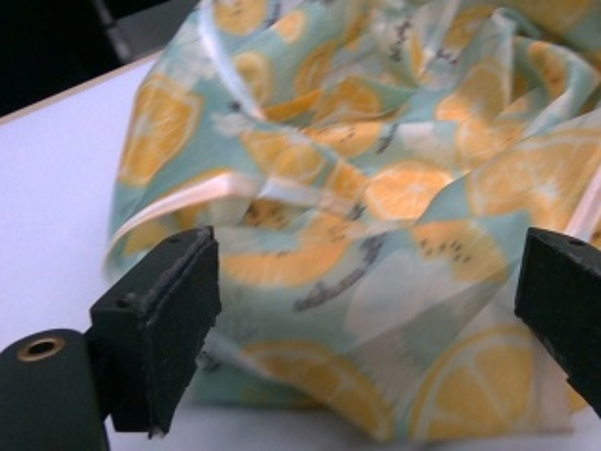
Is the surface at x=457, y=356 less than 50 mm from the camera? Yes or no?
No
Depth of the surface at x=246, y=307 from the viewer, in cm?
10.6 cm
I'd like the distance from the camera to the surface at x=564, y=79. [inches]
7.1 in
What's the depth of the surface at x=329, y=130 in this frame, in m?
0.221 m
